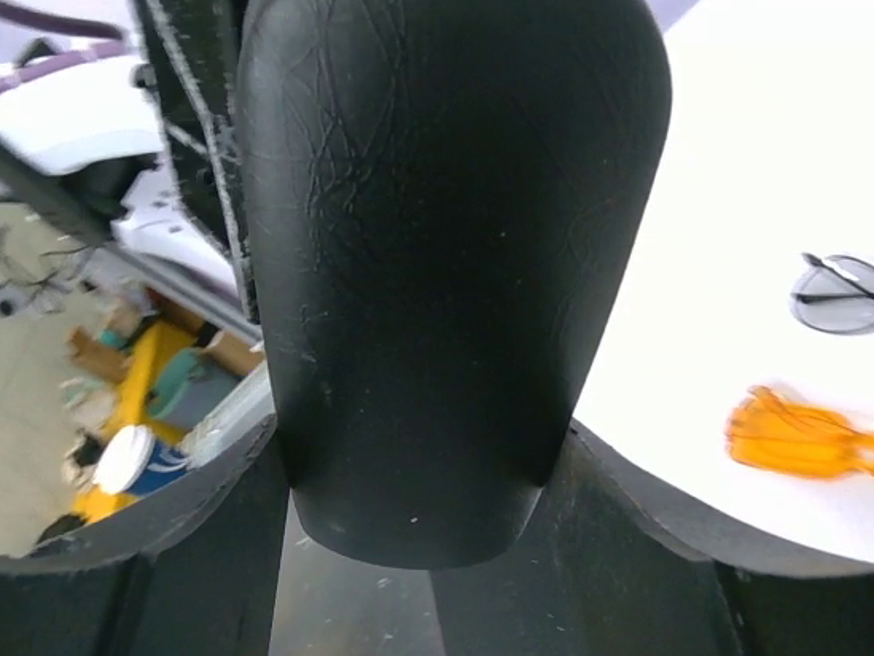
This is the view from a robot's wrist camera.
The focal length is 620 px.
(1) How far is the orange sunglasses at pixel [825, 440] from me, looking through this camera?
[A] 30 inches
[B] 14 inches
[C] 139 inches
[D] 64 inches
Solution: [B] 14 inches
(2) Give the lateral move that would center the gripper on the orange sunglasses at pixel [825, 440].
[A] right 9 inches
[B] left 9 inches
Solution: [A] right 9 inches
